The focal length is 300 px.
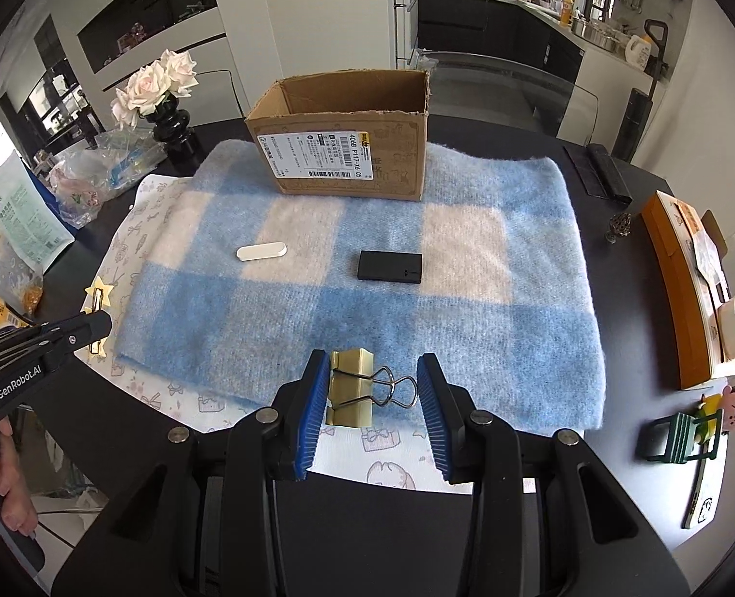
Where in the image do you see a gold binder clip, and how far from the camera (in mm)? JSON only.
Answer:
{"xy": [353, 387], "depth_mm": 122}

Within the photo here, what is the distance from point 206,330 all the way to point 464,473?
0.992ft

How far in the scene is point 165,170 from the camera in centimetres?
47.1

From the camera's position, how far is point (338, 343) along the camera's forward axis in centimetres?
28.1

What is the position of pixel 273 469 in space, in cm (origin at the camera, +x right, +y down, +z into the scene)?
(-2.5, 4.5, 6.6)

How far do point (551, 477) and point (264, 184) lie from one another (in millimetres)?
435

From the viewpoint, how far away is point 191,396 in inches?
10.73

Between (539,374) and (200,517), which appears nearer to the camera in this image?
(200,517)

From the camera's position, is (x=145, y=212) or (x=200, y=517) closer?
(x=200, y=517)

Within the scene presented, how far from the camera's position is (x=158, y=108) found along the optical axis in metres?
0.359

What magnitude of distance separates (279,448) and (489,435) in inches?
2.25

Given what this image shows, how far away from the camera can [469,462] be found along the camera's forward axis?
0.218 feet

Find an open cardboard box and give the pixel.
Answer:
(344,157)

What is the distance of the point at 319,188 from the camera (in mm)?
357

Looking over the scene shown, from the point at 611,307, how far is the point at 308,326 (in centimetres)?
34.8

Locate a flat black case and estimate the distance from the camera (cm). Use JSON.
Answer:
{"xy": [390, 266], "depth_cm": 31.0}

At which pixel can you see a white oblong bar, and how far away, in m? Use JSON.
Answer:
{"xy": [261, 251], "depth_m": 0.325}

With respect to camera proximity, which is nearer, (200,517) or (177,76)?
(200,517)

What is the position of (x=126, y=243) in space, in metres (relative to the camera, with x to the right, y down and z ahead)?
(-0.418, -0.093, 0.382)

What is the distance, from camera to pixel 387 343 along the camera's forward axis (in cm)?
27.6

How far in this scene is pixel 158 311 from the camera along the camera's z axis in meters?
0.294
